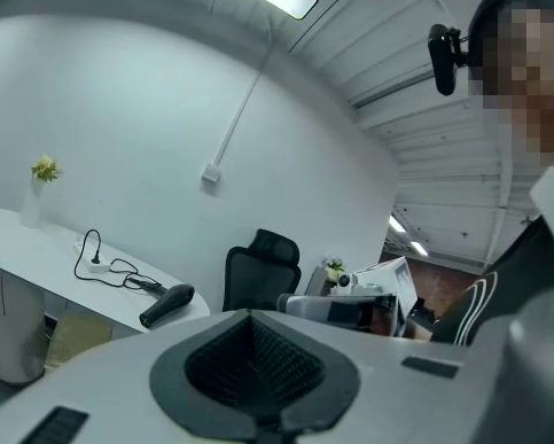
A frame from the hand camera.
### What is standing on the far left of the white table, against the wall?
It's a white vase with yellowish flowers and green leaves in it.

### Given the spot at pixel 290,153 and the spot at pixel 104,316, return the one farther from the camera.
The spot at pixel 290,153 lies farther out.

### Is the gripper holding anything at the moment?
No, the dark gripper at the bottom of the view doesn't appear to be holding anything.

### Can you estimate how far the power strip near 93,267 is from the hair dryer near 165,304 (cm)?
Around 33.3 cm.

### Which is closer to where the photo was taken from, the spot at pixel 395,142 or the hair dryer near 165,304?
The hair dryer near 165,304 sits closer.

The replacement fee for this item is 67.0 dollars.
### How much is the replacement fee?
The replacement fee is 67.0 dollars.

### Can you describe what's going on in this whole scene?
This is a tilted, wide-angle view of a white-walled room with a metal-looking ceiling and bright lights. A white table on the left has a vase of flowers, a white power strip and a black hair dryer on it, and a black office chair stands near the wall. A person with a blurred face is partly visible at the right edge.

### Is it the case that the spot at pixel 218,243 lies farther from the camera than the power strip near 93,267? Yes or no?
yes

